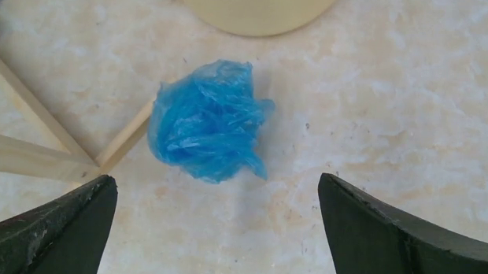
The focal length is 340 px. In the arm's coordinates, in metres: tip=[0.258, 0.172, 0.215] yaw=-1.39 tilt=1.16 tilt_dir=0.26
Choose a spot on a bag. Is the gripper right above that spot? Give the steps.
Bag: pixel (209, 122)
Where the gripper would land: (254, 210)
Error right in the picture ≈ -0.033 m
Error up in the picture ≈ 0.072 m
Picture right, in the arm's axes = (cos(yaw), sin(yaw)) = (cos(-1.39), sin(-1.39)) = (0.180, -0.984)
Picture up, in the arm's axes = (-sin(yaw), cos(yaw)) = (0.984, 0.180)
Move = error right × picture right + error up × picture up = -0.033 × (0.180, -0.984) + 0.072 × (0.984, 0.180) = (0.065, 0.045) m
Target = tip + move = (0.258, 0.172) + (0.065, 0.045) = (0.323, 0.217) m
Distance to move = √(0.065² + 0.045²) = 0.079 m
Lined up (within 0.02 m)? 0.079 ≥ 0.02, so no
